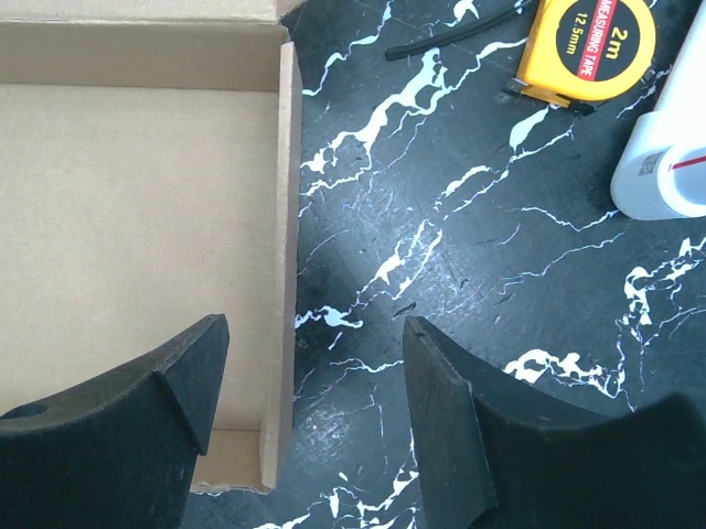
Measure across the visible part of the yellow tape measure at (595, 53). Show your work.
Real span ≈ 6.0 cm
Opposite edges: (524, 53), (652, 53)
Apparent span = 652 - 524 = 128 px
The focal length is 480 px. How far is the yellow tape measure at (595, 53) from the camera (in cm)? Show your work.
Distance = focal length × real span / apparent span = 480 × 6.0 / 128 = 22.5 cm
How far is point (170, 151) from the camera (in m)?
0.25
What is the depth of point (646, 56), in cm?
22.5
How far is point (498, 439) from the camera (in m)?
0.07
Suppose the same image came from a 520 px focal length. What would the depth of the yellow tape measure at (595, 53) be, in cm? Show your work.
Distance = focal length × real span / apparent span = 520 × 6.0 / 128 = 24.4 cm
